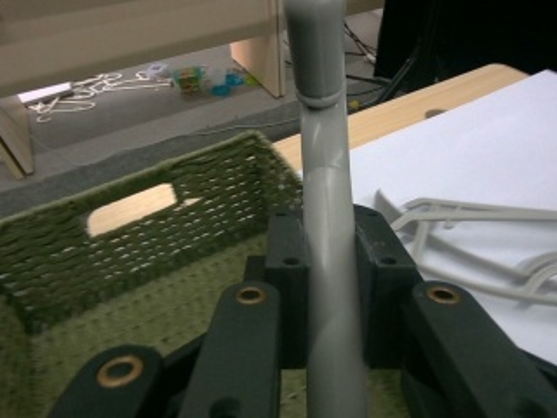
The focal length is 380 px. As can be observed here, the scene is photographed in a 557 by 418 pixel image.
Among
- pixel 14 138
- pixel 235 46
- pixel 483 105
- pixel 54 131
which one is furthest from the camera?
pixel 235 46

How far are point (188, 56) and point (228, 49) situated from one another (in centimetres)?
23.8

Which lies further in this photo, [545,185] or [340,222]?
[545,185]

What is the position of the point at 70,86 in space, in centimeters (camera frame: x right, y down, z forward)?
(-116.0, -68.6, 214.3)

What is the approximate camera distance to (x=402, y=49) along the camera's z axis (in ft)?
5.026

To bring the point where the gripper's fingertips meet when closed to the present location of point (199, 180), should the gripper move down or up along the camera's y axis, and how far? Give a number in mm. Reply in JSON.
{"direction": "up", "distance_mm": 34}

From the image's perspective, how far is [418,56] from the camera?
1501 millimetres

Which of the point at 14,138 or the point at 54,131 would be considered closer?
the point at 14,138

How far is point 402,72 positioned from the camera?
1569mm

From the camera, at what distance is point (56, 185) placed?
155.7 cm

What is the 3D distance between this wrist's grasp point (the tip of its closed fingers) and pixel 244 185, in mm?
272

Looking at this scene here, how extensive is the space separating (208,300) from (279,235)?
0.284 m

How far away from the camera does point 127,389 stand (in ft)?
0.179

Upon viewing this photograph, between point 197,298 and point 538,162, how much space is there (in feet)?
1.539

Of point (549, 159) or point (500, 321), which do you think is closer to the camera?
point (500, 321)

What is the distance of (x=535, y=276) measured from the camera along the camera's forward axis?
14.52 inches

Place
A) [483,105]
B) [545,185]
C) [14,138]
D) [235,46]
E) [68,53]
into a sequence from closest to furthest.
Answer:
[545,185] < [483,105] < [68,53] < [14,138] < [235,46]

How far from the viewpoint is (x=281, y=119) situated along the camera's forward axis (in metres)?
1.825

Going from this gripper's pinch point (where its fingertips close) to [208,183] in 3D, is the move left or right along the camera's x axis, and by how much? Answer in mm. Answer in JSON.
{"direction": "left", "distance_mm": 80}

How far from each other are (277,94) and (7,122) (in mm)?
1190

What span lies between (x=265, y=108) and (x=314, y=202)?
1.861m

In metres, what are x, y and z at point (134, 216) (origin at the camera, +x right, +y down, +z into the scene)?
(-0.168, 0.009, 0.448)

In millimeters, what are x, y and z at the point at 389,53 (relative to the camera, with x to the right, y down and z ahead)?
(468, -659, 1575)

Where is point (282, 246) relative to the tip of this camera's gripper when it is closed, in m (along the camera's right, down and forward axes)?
(-0.013, 0.001, -0.026)

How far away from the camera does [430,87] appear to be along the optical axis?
67.3 cm

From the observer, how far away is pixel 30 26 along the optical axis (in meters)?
1.294

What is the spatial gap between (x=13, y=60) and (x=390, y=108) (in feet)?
4.466
